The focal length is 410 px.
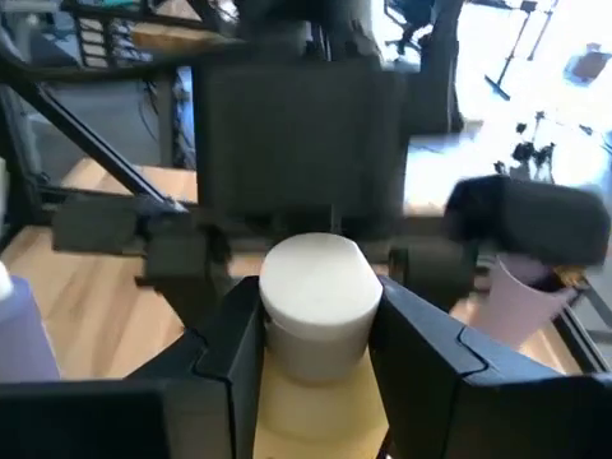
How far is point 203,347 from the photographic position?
67mm

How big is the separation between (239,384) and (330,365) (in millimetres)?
28

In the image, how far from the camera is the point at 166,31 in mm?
1390

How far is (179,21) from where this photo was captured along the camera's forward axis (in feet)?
4.823

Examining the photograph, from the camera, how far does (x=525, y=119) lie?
2.331m

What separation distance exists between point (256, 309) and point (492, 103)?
4072 mm

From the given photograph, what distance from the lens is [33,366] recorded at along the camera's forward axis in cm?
32.6

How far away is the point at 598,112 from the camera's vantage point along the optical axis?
3488 mm

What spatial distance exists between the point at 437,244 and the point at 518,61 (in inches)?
195.72

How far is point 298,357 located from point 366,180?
2.36 inches

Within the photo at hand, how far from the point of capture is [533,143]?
226.0 cm

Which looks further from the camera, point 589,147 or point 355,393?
point 589,147

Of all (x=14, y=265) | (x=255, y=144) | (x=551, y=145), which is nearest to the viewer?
(x=255, y=144)

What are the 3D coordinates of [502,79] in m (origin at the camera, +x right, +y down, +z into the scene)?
(1.970, -1.504, 4.216)

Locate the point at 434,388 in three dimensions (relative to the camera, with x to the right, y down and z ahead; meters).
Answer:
(0.022, 0.027, 0.072)

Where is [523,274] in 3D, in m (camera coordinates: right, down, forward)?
(0.227, 0.047, 0.444)

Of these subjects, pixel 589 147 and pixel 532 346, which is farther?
pixel 589 147

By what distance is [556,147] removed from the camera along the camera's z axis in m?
2.411

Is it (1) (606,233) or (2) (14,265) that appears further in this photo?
(2) (14,265)

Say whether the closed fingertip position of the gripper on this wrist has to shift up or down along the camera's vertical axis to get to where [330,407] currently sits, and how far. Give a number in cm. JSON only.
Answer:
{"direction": "down", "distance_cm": 2.4}

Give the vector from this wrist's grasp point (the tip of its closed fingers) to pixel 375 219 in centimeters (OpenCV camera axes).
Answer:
(1.8, -2.0, 2.5)

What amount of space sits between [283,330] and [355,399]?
27mm

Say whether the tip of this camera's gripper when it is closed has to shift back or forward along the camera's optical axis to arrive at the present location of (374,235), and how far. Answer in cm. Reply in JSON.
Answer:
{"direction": "forward", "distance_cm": 3.2}

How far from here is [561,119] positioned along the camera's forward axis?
3444 millimetres

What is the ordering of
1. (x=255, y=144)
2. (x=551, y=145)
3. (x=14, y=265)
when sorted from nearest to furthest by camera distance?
(x=255, y=144)
(x=14, y=265)
(x=551, y=145)

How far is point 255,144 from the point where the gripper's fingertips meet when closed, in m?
0.047

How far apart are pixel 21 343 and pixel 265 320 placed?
30.9 cm
